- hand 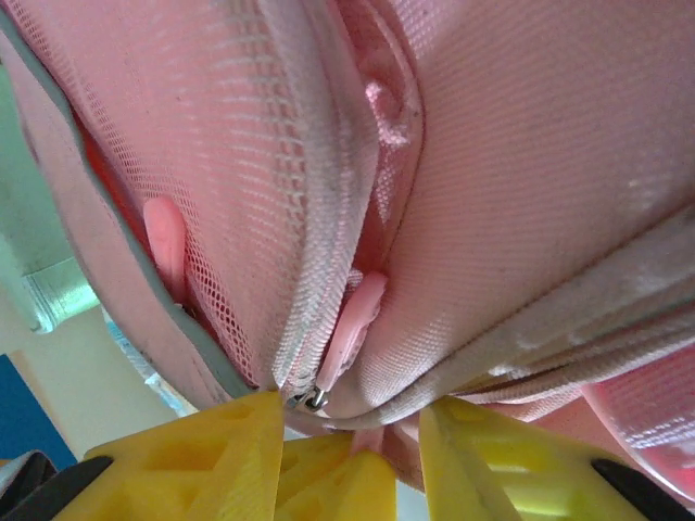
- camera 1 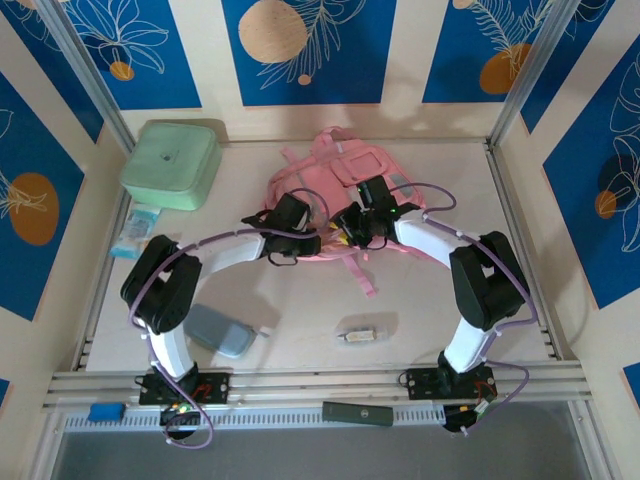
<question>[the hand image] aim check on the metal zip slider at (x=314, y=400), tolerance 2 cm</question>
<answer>Yep.</answer>
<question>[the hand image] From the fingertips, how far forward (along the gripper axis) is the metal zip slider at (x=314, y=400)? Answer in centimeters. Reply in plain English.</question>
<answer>0.6 cm forward.</answer>
